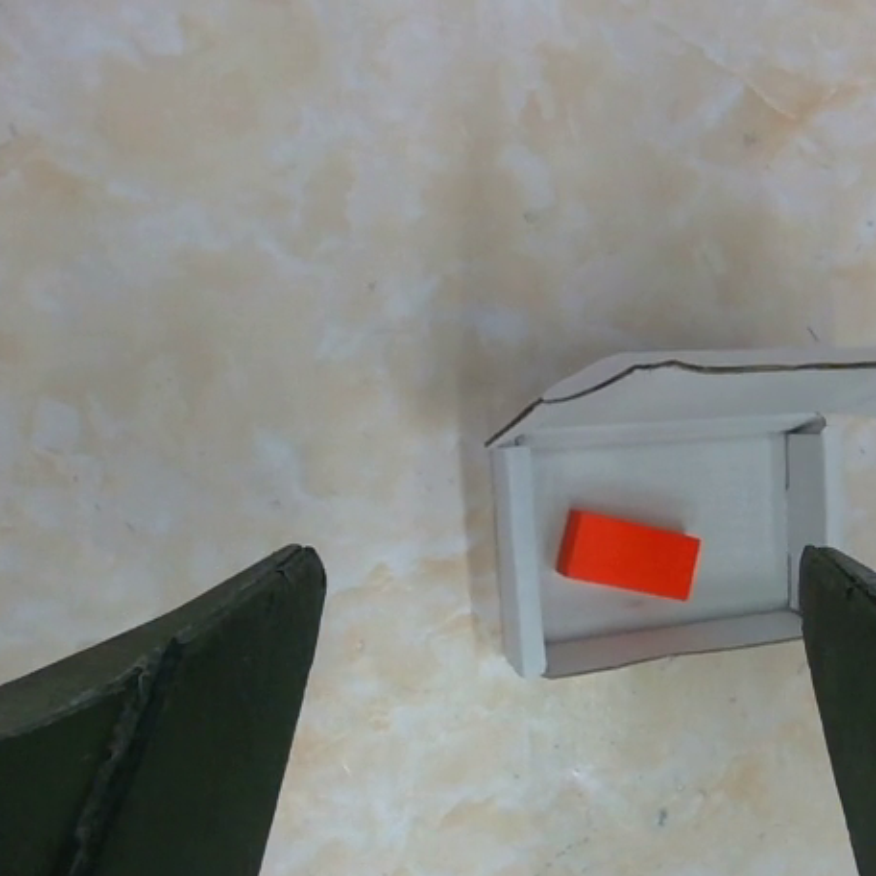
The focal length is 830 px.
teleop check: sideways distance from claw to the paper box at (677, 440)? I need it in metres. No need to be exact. 0.05 metres to the right
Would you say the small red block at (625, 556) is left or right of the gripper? Right
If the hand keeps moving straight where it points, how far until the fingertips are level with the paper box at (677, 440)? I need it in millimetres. 135 millimetres
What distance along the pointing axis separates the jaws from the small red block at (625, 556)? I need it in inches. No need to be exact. 3 inches
